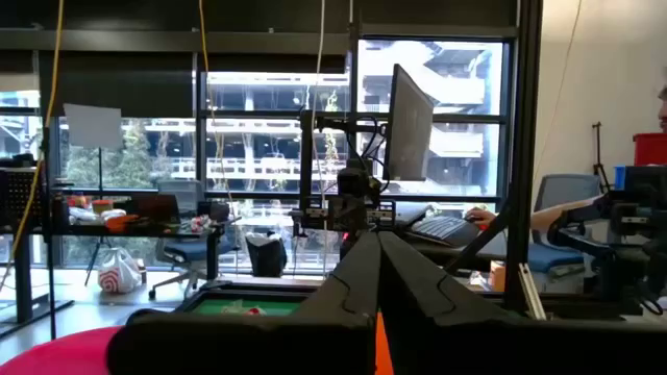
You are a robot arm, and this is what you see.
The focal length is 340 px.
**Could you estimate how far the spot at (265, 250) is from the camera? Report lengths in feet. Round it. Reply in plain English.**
Roughly 11ft.

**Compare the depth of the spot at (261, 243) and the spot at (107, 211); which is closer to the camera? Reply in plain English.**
It looks like the spot at (107, 211) is nearer.

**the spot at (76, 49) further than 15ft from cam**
no

